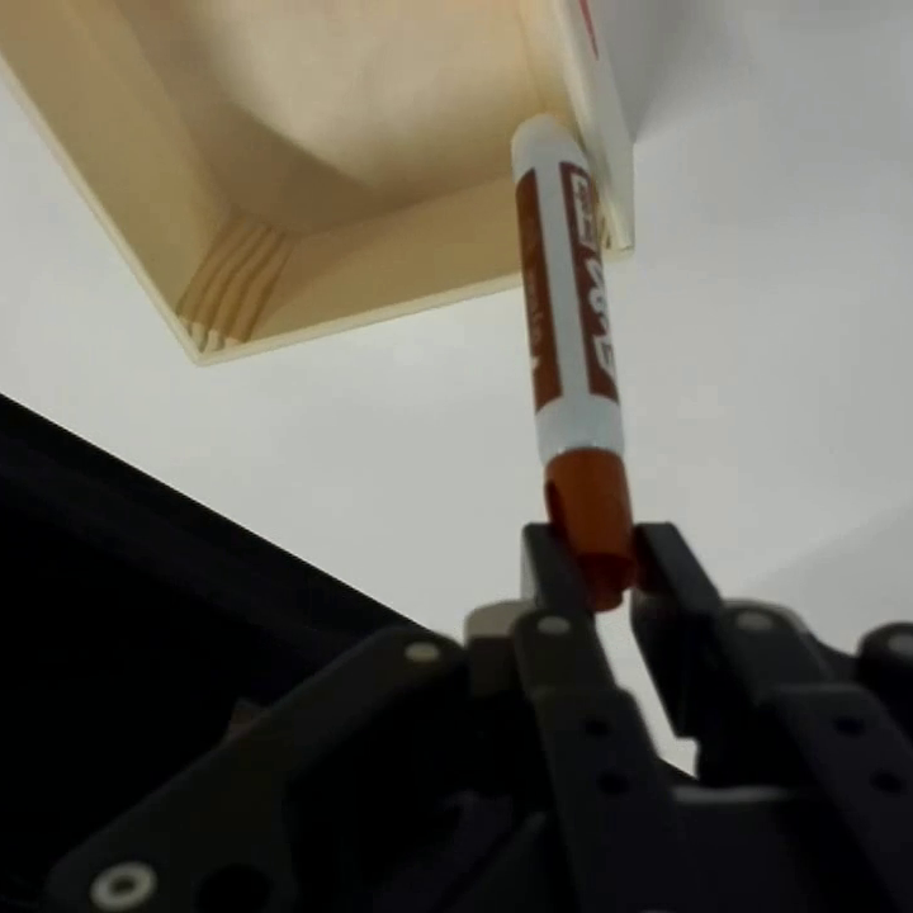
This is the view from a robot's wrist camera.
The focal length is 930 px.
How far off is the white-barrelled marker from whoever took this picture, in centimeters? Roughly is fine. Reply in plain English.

19 centimetres, roughly.

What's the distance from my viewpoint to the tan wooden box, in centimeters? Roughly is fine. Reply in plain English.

I'd say 27 centimetres.

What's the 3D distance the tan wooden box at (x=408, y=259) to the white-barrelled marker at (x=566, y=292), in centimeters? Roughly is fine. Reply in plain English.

Somewhere around 9 centimetres.

